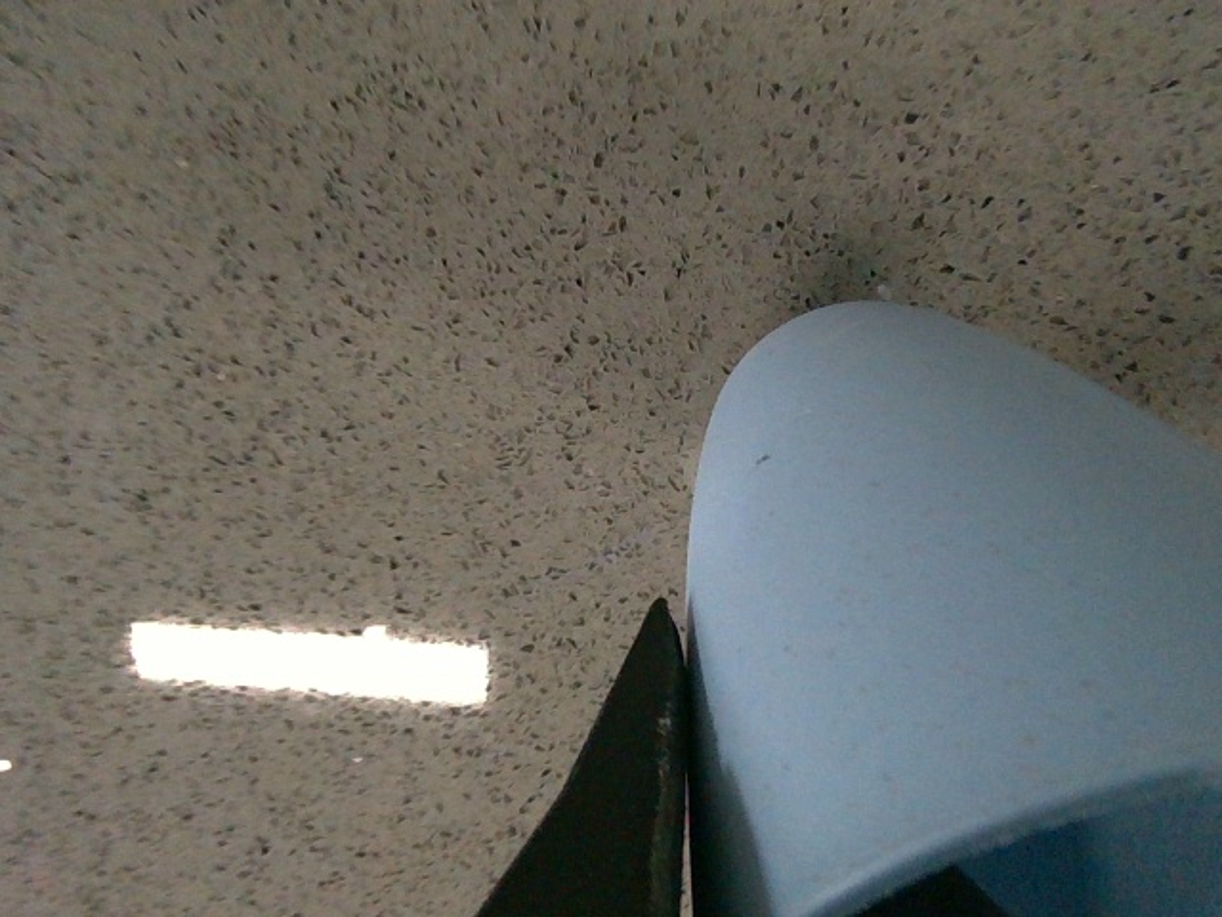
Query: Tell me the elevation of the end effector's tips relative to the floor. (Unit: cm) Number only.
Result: 8.2
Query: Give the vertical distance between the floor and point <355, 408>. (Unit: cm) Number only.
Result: 0.0
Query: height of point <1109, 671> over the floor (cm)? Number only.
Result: 12.9
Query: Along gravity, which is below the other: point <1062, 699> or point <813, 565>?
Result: point <813, 565>
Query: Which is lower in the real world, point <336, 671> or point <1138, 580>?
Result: point <336, 671>
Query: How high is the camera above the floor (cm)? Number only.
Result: 18.0
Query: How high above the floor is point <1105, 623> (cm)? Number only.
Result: 12.5
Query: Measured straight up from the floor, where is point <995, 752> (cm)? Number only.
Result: 13.1
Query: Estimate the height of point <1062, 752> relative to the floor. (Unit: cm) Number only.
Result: 13.3
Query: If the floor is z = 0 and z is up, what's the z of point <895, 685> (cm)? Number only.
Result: 12.3
